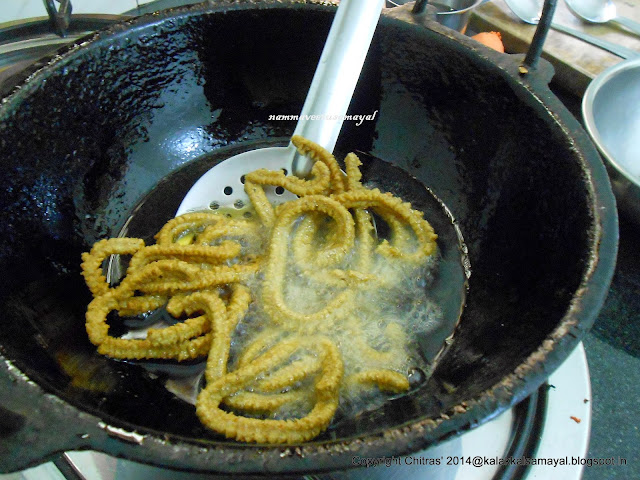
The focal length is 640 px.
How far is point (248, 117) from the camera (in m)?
0.379
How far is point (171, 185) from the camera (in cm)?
35.6
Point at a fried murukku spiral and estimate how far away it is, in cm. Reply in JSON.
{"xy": [271, 298], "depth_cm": 28.5}
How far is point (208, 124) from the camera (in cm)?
37.3
